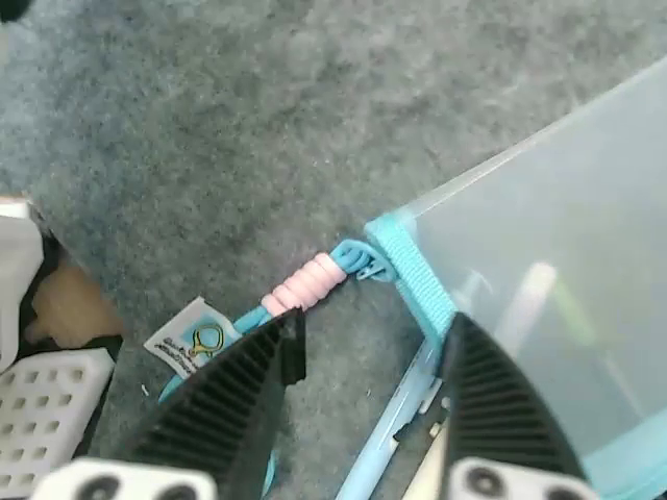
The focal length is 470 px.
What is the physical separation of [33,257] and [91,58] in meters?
0.087

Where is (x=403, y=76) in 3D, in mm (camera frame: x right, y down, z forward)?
(25, -72, 194)

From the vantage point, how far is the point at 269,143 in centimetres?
19.5

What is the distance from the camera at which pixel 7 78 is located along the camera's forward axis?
19.9 cm

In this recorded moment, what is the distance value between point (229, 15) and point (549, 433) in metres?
0.192

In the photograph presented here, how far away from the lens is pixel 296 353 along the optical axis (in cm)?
12.1

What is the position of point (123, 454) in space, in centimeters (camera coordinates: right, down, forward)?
(-3.6, 3.4, 7.8)

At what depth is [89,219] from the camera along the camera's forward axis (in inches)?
7.68

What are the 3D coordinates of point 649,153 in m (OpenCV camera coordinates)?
(0.125, -0.040, 0.193)

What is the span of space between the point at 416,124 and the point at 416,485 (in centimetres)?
14.6

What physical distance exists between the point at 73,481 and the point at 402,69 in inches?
7.01

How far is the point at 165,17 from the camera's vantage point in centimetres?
19.8

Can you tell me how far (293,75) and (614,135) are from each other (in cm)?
13.4

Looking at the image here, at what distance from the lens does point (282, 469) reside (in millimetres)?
189

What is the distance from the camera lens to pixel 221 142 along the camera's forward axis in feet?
0.640

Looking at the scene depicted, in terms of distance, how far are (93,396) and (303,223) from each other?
0.108 meters

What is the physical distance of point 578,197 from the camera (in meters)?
0.192

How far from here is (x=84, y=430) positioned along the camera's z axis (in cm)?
18.9
